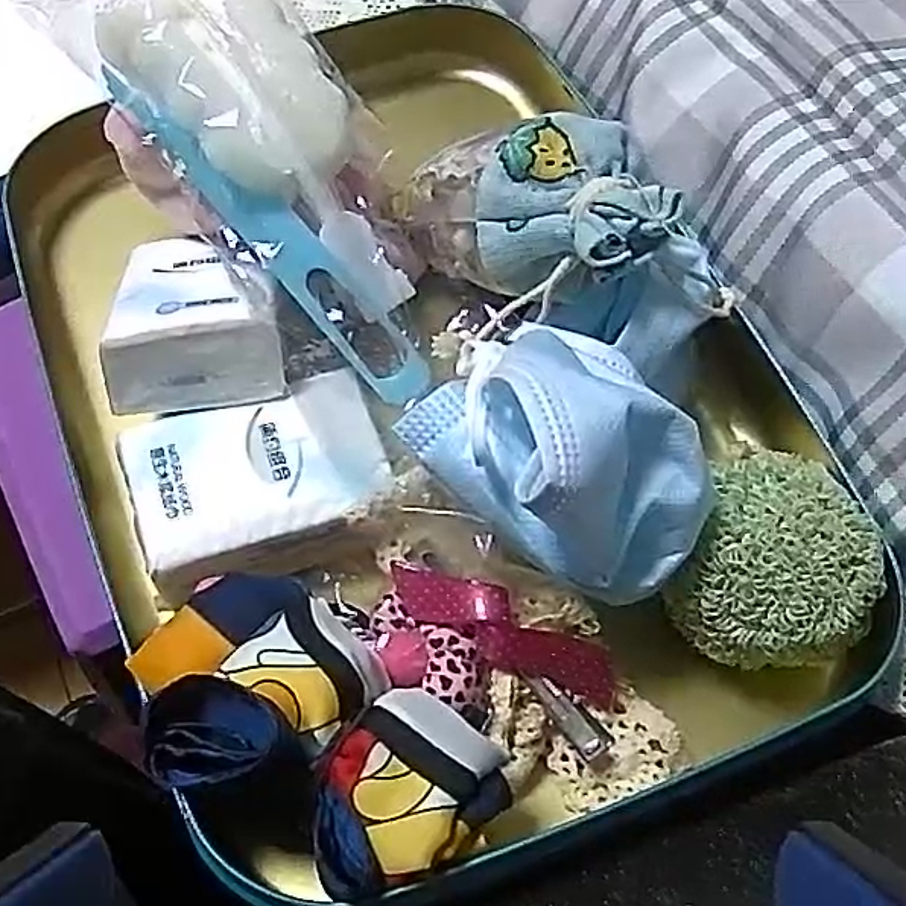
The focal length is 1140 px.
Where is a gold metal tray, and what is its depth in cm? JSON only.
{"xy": [465, 46], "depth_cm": 40.3}
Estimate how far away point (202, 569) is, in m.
0.300
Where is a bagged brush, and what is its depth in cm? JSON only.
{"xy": [227, 87], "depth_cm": 29.5}
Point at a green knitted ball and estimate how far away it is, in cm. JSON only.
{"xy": [774, 573], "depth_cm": 27.9}
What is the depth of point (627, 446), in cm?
25.6
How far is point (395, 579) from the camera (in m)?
0.296
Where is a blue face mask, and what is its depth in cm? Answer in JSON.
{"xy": [576, 475], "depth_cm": 24.2}
